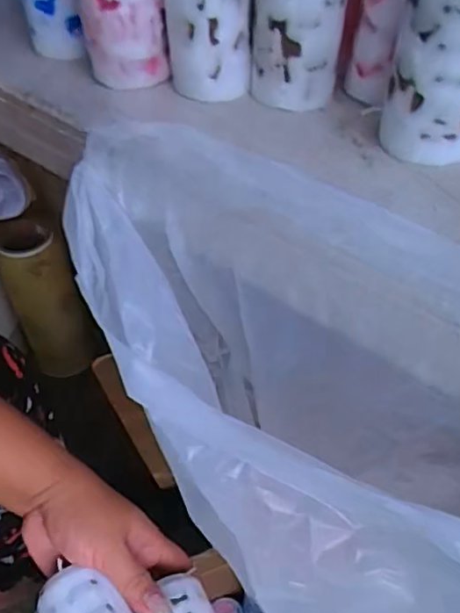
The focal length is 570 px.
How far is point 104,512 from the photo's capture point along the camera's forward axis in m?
0.370

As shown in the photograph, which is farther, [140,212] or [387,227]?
[140,212]

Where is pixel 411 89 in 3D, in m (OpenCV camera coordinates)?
(0.091, -0.108, 0.291)

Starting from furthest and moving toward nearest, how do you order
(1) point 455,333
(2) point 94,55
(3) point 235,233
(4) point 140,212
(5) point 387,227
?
(2) point 94,55, (4) point 140,212, (3) point 235,233, (5) point 387,227, (1) point 455,333

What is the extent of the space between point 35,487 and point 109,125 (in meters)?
0.231

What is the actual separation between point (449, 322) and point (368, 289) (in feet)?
0.127

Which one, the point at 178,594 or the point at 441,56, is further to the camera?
the point at 178,594

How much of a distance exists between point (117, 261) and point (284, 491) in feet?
0.507

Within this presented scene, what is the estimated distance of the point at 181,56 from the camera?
0.348m

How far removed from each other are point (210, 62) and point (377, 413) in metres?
0.223

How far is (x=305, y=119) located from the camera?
350 mm

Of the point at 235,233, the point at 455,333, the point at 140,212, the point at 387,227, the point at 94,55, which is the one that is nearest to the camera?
the point at 455,333

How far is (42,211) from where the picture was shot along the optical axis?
977mm

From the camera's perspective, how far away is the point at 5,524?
0.612 m

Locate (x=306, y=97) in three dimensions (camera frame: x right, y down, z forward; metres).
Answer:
(0.046, -0.124, 0.347)

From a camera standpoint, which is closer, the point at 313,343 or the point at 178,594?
the point at 313,343

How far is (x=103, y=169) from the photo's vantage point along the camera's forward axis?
13.31 inches

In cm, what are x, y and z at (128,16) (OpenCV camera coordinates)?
(-5.7, -16.3, 33.2)

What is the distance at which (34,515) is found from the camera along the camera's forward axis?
14.62 inches

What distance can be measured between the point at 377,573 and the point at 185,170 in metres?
0.225

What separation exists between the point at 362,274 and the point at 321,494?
0.335 feet

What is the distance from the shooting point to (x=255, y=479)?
0.877ft

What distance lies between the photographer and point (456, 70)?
279 millimetres
